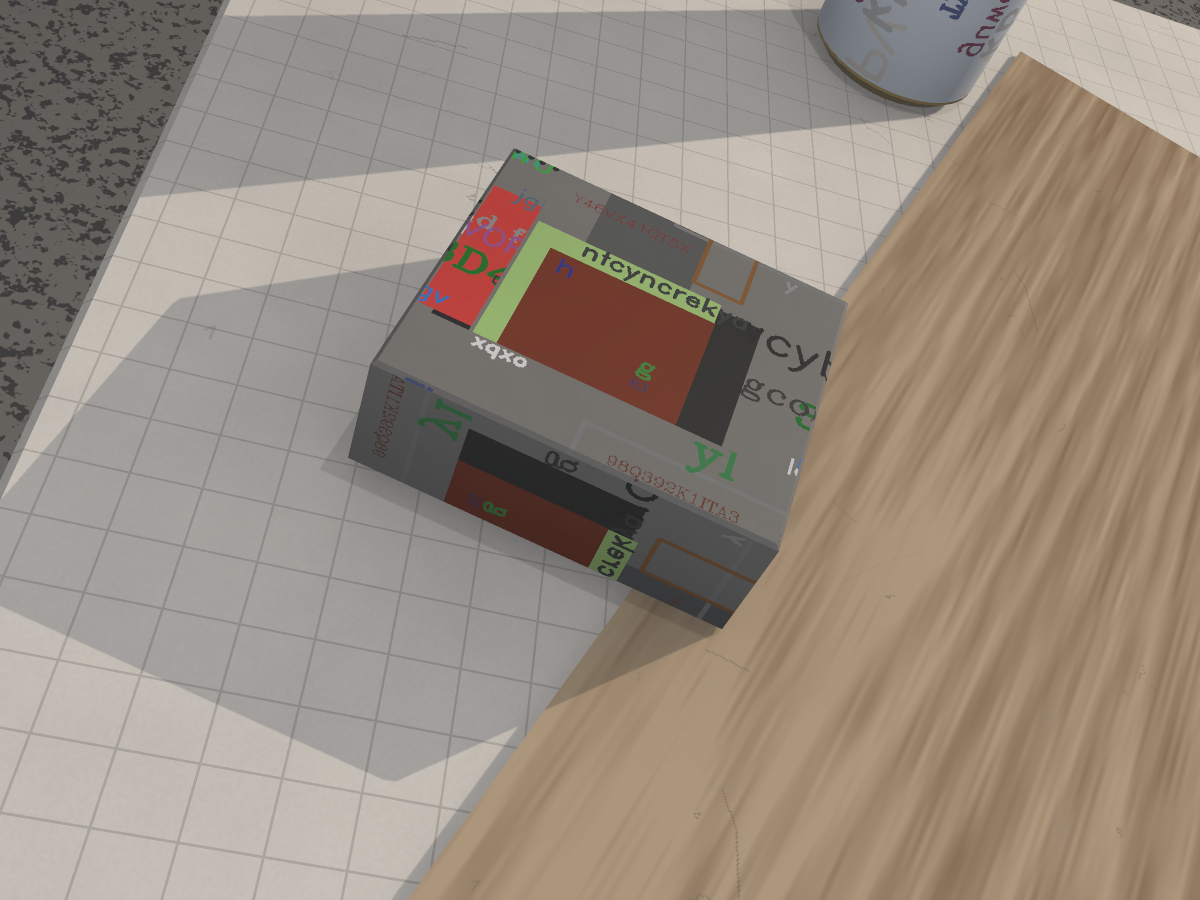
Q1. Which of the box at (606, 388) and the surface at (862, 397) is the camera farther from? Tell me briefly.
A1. Probably the surface at (862, 397).

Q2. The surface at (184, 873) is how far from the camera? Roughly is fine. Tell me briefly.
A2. 0.19 m from the camera.

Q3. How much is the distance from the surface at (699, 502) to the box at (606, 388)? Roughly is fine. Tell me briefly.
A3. Somewhere around 0.03 m.

